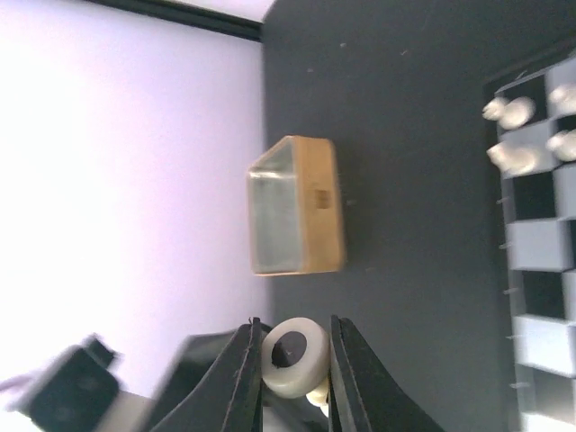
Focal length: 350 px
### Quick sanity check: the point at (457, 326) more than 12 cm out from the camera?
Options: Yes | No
Yes

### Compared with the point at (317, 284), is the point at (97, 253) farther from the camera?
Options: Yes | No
Yes

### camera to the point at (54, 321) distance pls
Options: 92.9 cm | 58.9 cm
58.9 cm

